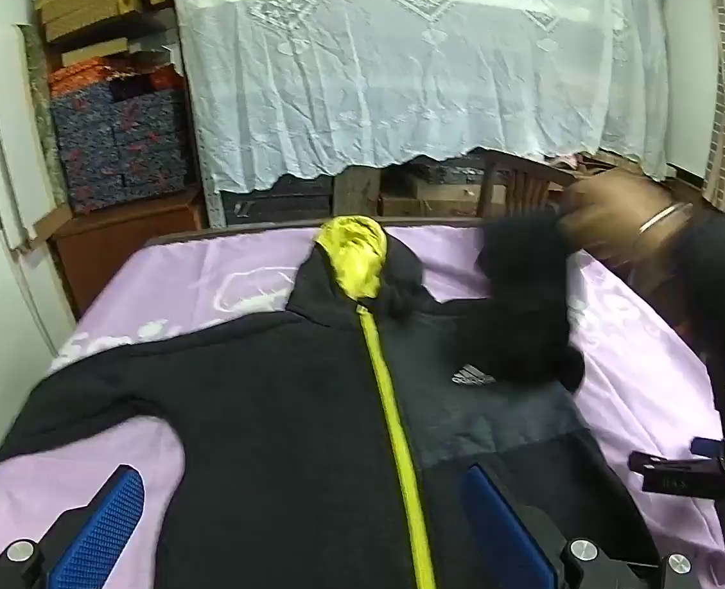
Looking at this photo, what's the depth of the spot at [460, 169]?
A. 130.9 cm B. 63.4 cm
A.
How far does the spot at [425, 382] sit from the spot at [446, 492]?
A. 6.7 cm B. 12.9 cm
B.
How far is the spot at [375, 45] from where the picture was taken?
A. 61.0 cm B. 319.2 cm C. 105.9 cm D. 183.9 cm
C.
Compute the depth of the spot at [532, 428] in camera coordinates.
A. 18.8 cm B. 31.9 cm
B.
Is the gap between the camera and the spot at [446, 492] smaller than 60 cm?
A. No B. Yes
B.
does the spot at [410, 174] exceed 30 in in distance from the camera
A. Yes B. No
A.
